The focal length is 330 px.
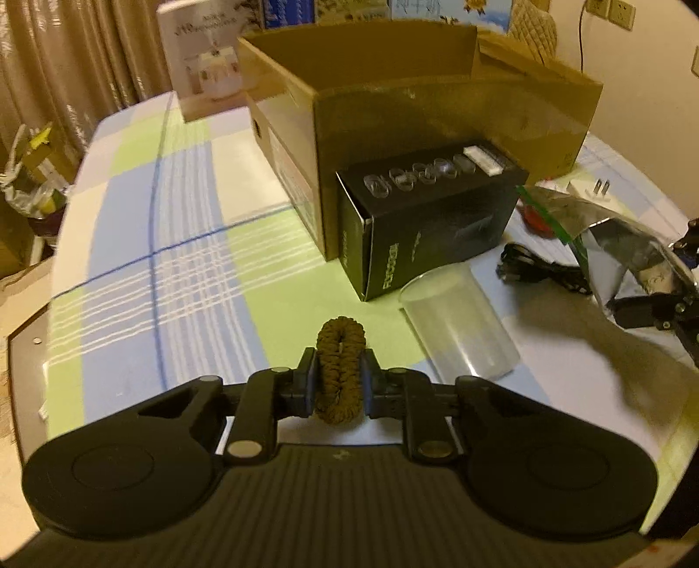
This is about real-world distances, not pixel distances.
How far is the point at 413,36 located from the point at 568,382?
0.40m

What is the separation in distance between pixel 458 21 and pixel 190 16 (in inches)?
19.36

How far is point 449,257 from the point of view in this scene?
0.22m

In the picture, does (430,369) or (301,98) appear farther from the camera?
(430,369)

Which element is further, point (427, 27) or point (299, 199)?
point (427, 27)

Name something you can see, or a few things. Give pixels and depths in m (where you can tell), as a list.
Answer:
- brown braided hair tie [340,375]
- open cardboard carton [437,109]: 0.172 m
- black cable [542,271]
- checked tabletop [174,244]: 0.257 m
- clear plastic cylinder [459,323]

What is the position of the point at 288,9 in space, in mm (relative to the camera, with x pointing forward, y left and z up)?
(315, 69, 349)

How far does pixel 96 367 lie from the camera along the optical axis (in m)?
0.19

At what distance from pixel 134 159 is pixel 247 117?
0.17 metres

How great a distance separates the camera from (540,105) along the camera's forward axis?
0.662 ft

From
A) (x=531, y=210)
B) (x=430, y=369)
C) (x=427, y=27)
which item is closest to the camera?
(x=430, y=369)

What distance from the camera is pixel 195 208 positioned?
0.932 ft

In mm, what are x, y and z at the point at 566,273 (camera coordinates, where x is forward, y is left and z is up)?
(209, -175, 3)

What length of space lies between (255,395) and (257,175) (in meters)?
0.27

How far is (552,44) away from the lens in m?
0.67

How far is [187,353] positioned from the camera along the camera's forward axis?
19.7 centimetres

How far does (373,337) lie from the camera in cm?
20.3

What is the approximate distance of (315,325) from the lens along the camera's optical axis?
209 millimetres
